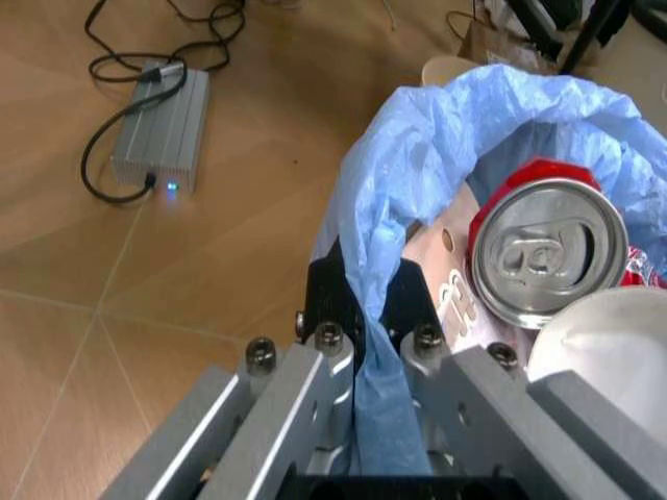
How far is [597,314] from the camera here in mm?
120

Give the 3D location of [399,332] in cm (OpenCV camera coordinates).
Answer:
(1.8, 1.6, 8.8)

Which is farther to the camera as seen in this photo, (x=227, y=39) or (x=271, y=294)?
(x=227, y=39)

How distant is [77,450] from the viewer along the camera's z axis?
403 mm

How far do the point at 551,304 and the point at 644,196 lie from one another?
76mm

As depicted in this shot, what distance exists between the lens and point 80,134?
2.075 feet

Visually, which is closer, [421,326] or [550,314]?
[421,326]

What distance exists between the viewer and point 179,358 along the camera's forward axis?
48.3 cm

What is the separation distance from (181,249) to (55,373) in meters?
0.210

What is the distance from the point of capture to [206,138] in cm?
71.1

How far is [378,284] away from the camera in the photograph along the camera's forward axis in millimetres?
88

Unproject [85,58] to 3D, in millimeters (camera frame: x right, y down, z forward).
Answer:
(-544, -320, 737)

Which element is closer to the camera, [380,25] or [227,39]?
[227,39]

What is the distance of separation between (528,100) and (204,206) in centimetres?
58.0

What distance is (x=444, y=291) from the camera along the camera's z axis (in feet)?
0.413

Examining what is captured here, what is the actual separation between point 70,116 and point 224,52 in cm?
37.9

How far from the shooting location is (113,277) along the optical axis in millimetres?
516
